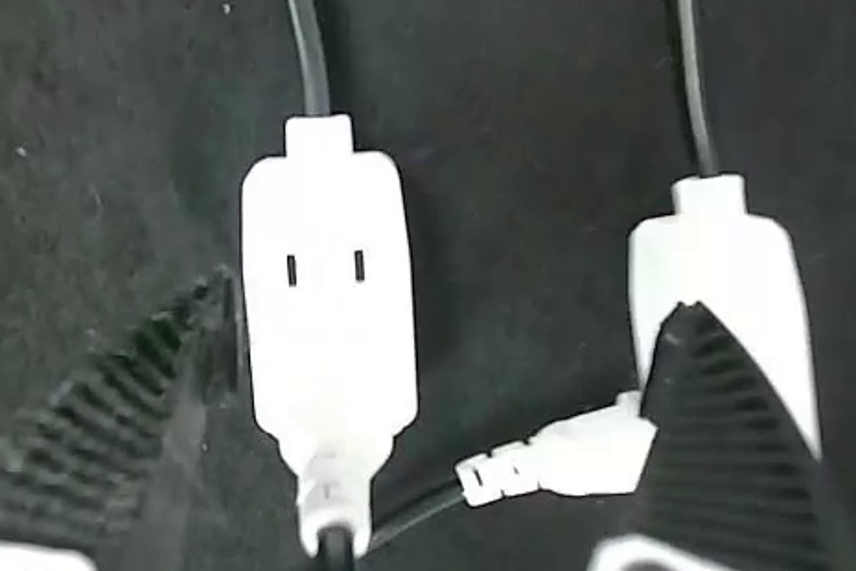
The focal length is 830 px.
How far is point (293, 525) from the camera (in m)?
0.17
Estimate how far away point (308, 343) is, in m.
0.13
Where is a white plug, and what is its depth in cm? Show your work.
Location: (326, 249)
Endpoints: (249, 341), (413, 330)
Span in pixels = sqrt((413 - 249)^2 + (341 - 330)^2) = 164 px
Actual span: about 2.7 cm
Distance = focal length * actual span / span in pixels = 830 * 2.7 / 164 = 13.7 cm
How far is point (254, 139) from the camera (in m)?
0.16
